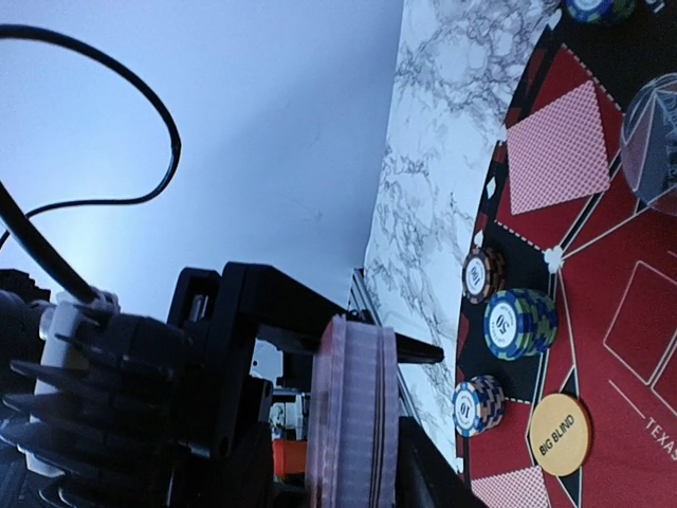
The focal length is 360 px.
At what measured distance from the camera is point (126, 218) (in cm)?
62.8

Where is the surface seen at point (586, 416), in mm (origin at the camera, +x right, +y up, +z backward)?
(132, -85, -142)

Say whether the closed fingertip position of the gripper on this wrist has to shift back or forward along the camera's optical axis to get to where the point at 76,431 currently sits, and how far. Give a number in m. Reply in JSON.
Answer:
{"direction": "back", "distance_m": 0.059}

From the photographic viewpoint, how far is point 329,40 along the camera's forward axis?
0.502 m

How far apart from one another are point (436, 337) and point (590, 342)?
0.641 ft

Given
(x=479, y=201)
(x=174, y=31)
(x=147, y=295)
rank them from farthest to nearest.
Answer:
1. (x=147, y=295)
2. (x=174, y=31)
3. (x=479, y=201)

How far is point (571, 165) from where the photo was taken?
171mm

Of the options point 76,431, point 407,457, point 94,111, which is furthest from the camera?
point 94,111

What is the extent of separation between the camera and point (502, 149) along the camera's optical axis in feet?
0.796

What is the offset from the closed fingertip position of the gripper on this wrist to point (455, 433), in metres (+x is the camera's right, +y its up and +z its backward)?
(0.106, -0.104, -0.180)

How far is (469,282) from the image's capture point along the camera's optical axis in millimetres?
259

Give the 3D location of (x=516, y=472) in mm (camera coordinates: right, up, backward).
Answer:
(122, -144, -187)

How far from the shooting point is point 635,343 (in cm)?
12.2

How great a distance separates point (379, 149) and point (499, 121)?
14.33 inches

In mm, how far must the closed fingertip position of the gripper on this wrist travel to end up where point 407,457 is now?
25

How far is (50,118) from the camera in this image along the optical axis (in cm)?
50.6

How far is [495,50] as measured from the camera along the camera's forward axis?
24.6 centimetres

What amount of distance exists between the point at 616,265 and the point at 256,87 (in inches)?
21.18

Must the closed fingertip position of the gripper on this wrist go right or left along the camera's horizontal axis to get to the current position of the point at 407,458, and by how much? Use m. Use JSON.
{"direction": "right", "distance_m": 0.017}

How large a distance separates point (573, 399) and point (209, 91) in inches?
23.51

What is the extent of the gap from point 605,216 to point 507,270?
93 millimetres

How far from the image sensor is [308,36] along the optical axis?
1.629 ft

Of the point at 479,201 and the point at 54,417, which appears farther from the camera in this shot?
the point at 479,201

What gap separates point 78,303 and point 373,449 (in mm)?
74

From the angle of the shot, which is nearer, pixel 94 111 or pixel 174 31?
pixel 174 31

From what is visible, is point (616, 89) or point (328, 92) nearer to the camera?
point (616, 89)

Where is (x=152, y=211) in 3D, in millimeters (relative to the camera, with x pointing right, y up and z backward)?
(-330, 74, -624)
